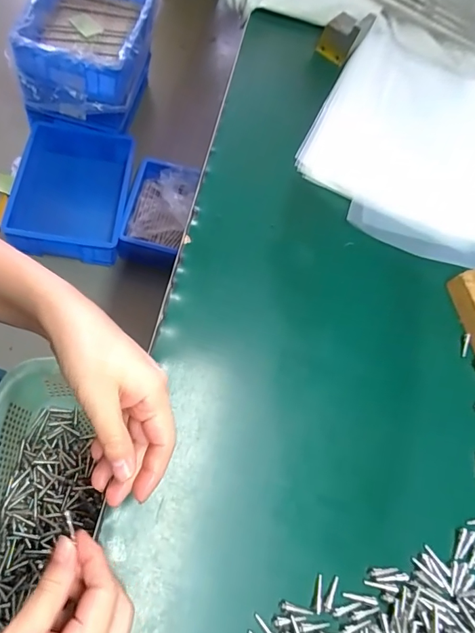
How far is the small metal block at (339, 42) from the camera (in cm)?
55.9
